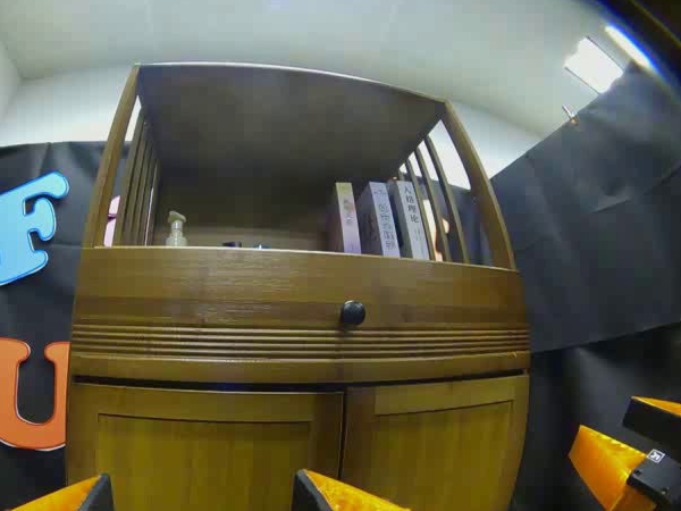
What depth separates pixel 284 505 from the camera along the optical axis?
268 mm

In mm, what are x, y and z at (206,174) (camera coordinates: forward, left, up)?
(803, 302, 228)

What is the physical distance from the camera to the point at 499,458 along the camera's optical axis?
1.251 feet

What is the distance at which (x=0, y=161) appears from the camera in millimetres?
718

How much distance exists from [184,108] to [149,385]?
0.597 metres

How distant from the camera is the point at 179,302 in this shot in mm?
309

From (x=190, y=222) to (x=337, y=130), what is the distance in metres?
0.412

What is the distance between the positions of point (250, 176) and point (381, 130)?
0.335 metres

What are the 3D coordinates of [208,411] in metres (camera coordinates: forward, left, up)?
(0.274, 0.110, -0.155)

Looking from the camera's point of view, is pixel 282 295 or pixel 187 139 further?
pixel 187 139

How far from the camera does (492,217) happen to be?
1.790ft

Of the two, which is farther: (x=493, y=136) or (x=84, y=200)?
(x=493, y=136)

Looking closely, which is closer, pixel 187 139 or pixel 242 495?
pixel 242 495

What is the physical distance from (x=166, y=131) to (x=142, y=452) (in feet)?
2.225

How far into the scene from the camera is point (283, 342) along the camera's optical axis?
329 millimetres

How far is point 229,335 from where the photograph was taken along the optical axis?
31.2 centimetres

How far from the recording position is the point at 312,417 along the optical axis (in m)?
0.309
